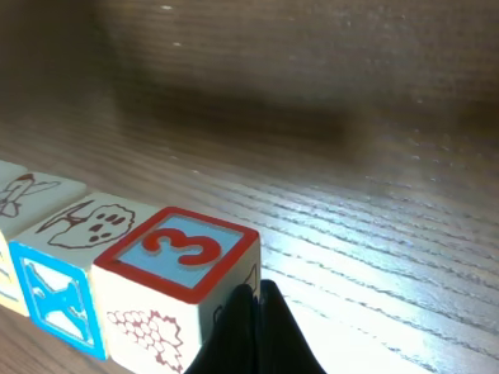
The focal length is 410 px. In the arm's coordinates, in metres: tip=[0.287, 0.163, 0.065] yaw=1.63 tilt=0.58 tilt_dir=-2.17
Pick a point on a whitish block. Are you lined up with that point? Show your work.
Whitish block: at (174, 271)
Spot straight below the gripper: (334, 239)
Gap right in the picture ~ -0.014 m
Gap up in the picture ~ 0.011 m (as if seen from straight overhead; perspective puts the point's pixel below the landing spot)
Picture right, in the arm's axes = (cos(yaw), sin(yaw)) = (cos(1.63), sin(1.63)) = (-0.059, 0.998)
Picture up, in the arm's axes = (-sin(yaw), cos(yaw)) = (-0.998, -0.059)
Move = gap right * picture right + gap up * picture up = -0.014 * (-0.059, 0.998) + 0.011 * (-0.998, -0.059) = (-0.010, -0.015) m
Goal = tip + move = (0.287, 0.163) + (-0.010, -0.015) = (0.277, 0.148) m
Length of the move = sqrt((-0.010)**2 + (-0.015)**2) = 0.018 m
Lined up (within 0.02 m)? 0.018 < 0.02, so yes
